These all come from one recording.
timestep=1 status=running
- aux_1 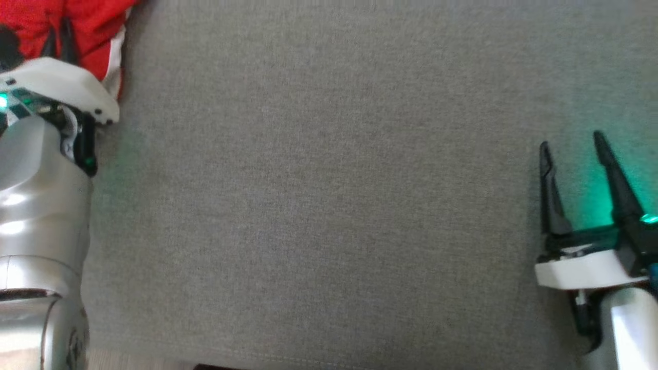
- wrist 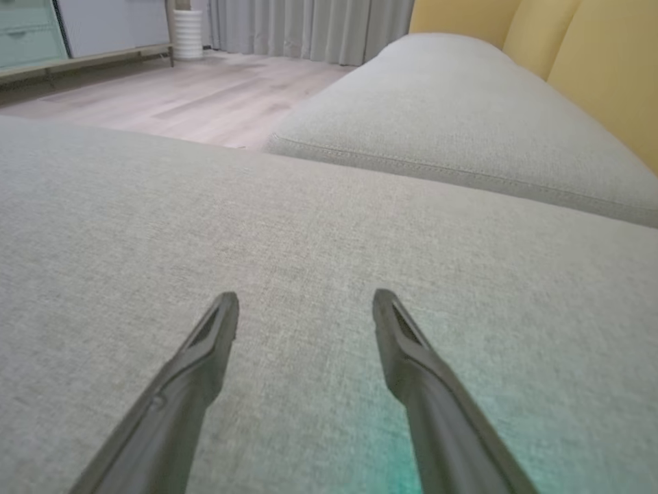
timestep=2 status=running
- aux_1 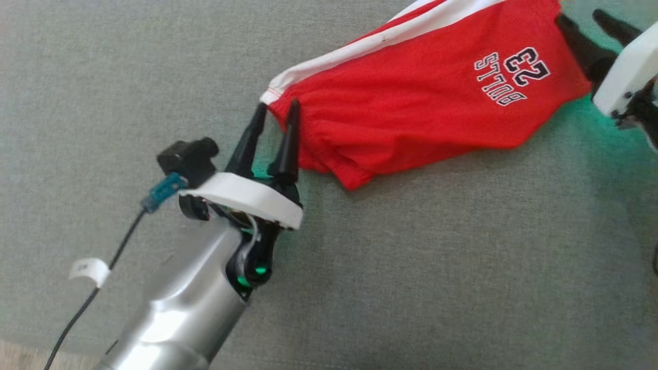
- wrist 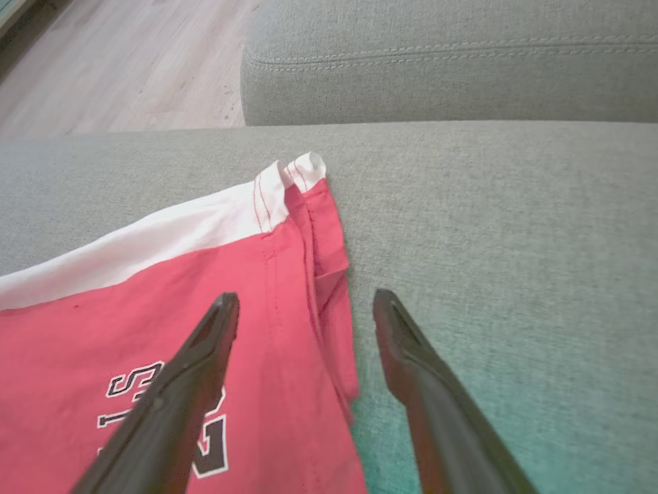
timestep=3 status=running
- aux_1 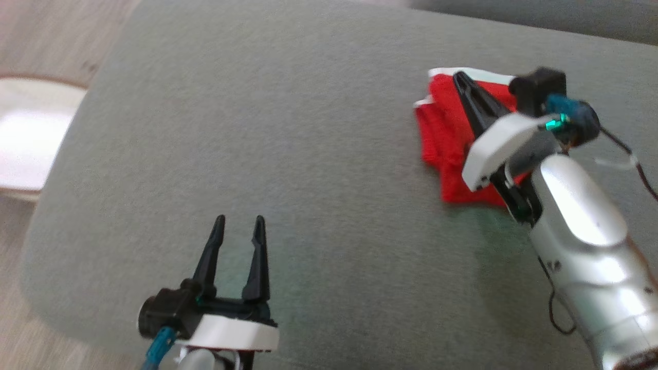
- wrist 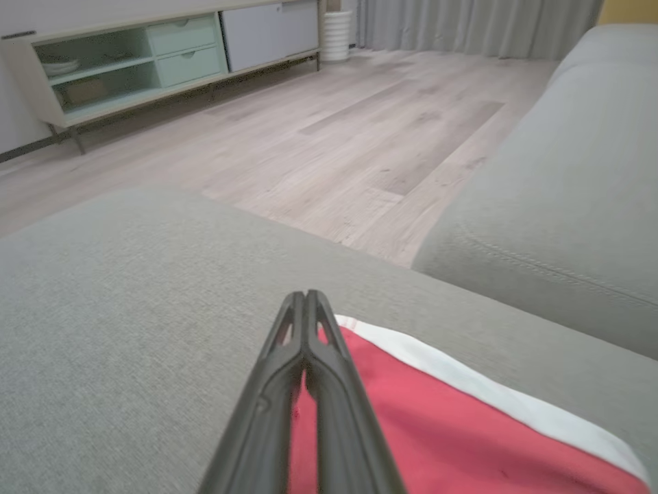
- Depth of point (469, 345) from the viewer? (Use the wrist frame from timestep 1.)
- 129 millimeters
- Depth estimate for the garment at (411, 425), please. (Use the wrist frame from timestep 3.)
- 142 millimeters
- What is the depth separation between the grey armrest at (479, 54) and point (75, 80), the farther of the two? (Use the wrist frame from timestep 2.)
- 974 millimeters
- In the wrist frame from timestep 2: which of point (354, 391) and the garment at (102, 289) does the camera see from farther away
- the garment at (102, 289)
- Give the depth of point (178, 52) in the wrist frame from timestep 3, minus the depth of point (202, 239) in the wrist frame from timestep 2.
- 1679 millimeters
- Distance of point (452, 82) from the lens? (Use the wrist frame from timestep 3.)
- 2324 millimeters
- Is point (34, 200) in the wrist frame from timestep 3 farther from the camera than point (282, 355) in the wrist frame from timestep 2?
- yes
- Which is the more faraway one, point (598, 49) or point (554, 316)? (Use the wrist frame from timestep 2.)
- point (598, 49)
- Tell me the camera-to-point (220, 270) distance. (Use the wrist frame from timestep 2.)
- 156 millimeters
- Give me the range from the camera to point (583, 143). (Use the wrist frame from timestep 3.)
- 532 millimeters
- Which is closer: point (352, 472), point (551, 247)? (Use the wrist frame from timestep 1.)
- point (352, 472)
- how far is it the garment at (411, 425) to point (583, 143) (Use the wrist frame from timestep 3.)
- 566 millimeters
